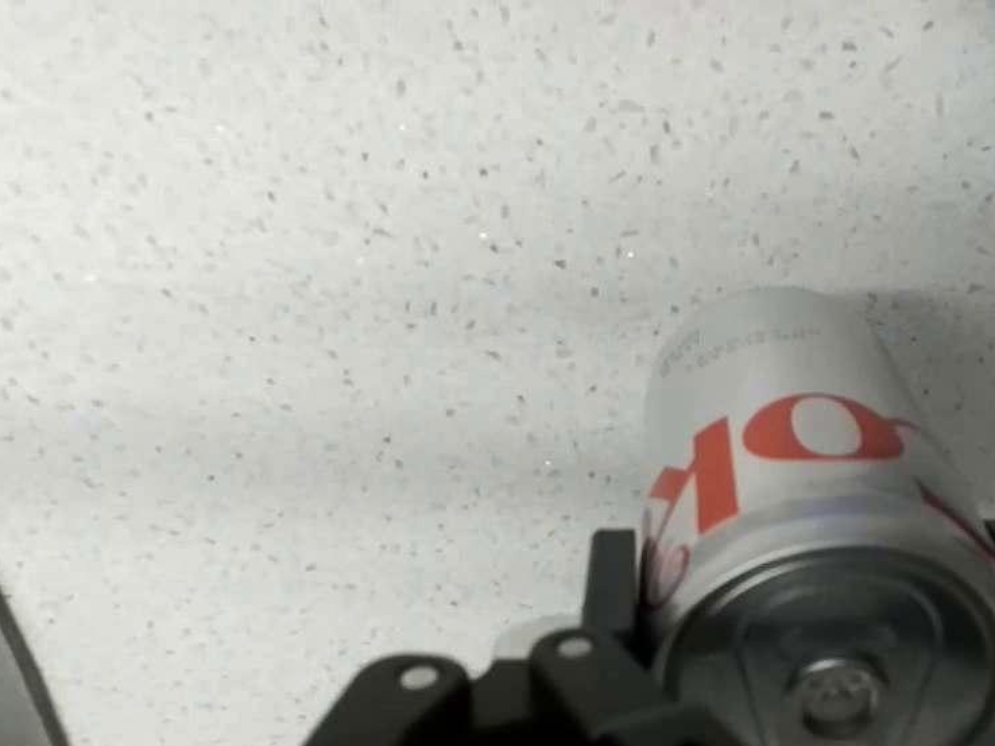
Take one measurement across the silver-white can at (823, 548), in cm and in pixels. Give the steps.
Physical size ≈ 5.2 cm
Opposite edges: (641, 589), (978, 514)
Size in pixels = √((978 − 641)² + (589 − 514)²) = 345 px
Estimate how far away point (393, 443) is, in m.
0.29
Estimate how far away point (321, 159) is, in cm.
24.5
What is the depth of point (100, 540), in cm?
31.2
